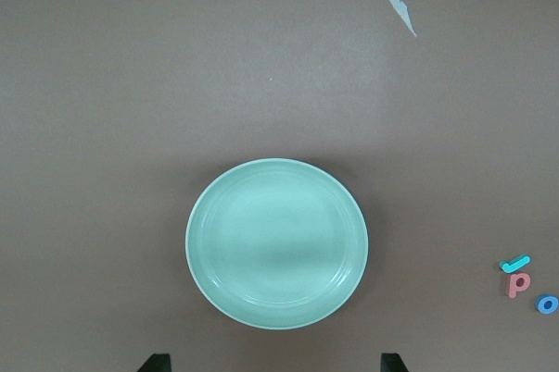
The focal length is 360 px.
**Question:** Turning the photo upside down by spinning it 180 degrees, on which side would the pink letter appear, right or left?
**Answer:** left

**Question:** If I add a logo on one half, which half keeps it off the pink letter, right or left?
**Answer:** left

